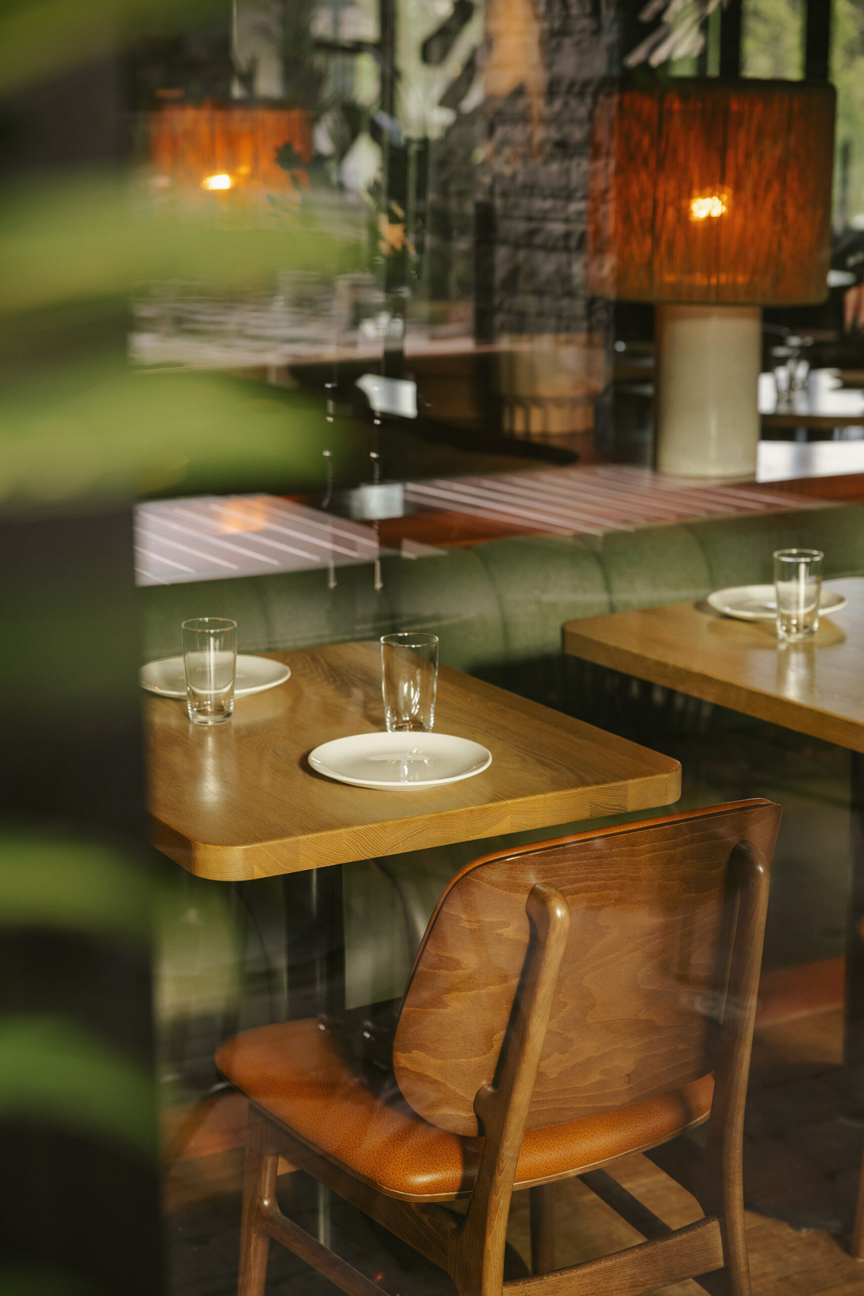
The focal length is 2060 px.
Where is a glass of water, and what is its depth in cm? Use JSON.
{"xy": [210, 667], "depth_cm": 247.1}
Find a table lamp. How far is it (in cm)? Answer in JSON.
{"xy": [711, 241], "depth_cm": 288.2}
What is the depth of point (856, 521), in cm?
318.0
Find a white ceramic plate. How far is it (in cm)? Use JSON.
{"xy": [400, 760], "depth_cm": 238.9}
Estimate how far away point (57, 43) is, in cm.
123.0
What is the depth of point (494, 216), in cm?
276.3
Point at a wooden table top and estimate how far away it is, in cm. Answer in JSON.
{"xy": [333, 822], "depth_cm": 219.2}
